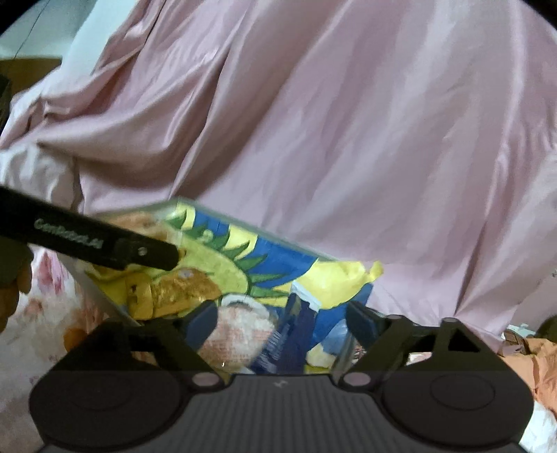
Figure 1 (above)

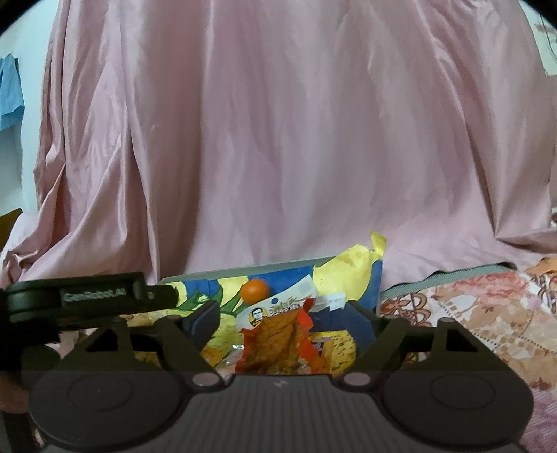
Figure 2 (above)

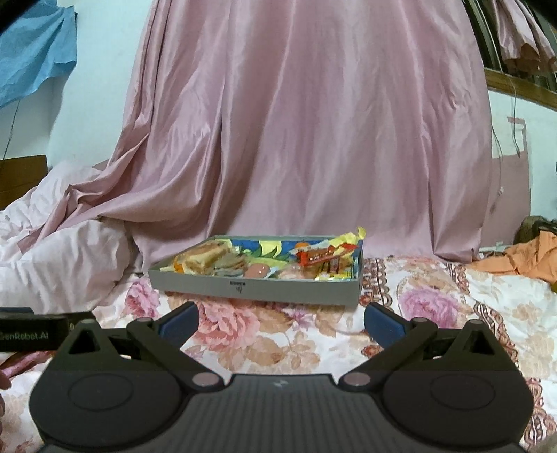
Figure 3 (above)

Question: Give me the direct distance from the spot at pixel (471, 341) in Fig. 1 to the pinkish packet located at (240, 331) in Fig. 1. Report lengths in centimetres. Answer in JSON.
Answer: {"result_cm": 17.3}

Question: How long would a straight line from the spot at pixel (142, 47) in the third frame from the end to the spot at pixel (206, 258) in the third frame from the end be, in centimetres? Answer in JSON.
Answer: {"result_cm": 44.8}

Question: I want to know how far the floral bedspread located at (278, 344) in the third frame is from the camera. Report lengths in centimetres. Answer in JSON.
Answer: {"result_cm": 34.9}

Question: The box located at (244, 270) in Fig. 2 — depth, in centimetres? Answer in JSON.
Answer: {"result_cm": 36.1}

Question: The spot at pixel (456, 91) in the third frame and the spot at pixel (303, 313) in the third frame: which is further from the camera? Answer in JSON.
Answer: {"result": "spot at pixel (456, 91) in the third frame"}

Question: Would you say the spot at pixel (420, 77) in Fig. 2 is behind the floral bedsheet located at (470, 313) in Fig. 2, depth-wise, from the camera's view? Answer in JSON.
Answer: {"result": true}

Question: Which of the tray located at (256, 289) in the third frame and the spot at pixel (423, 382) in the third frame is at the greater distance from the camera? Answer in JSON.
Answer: {"result": "tray located at (256, 289) in the third frame"}

